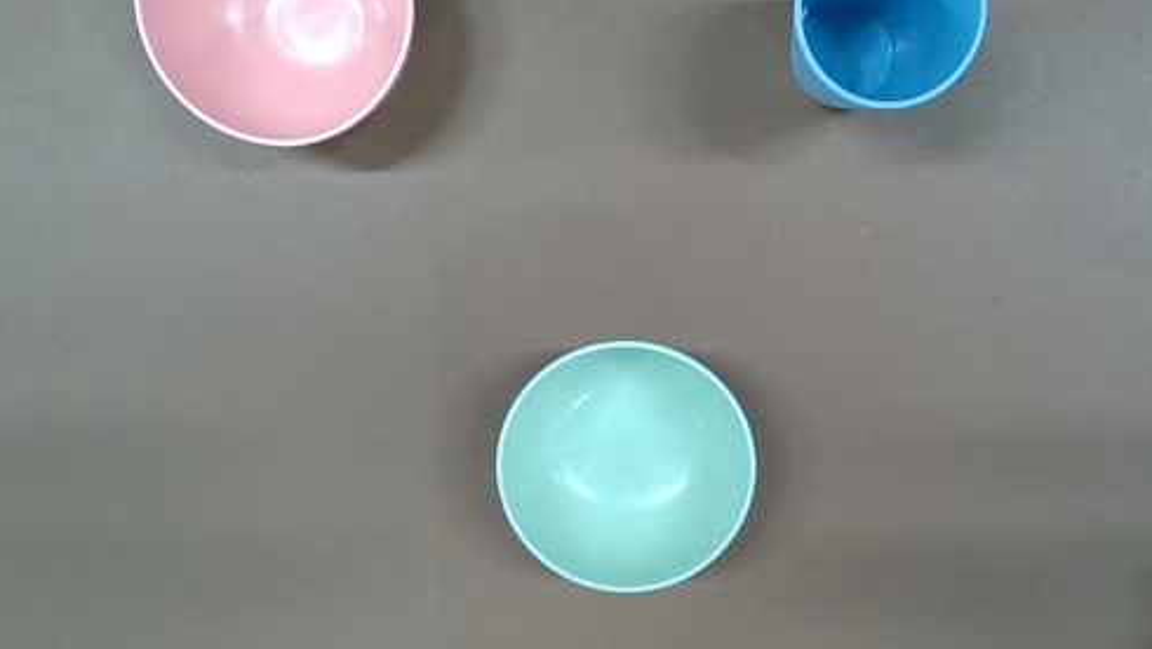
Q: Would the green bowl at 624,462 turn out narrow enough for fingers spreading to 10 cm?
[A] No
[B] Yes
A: [A]
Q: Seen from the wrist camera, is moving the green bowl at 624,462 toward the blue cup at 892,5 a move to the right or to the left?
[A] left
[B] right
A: [B]
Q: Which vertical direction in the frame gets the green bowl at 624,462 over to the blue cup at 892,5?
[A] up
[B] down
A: [A]
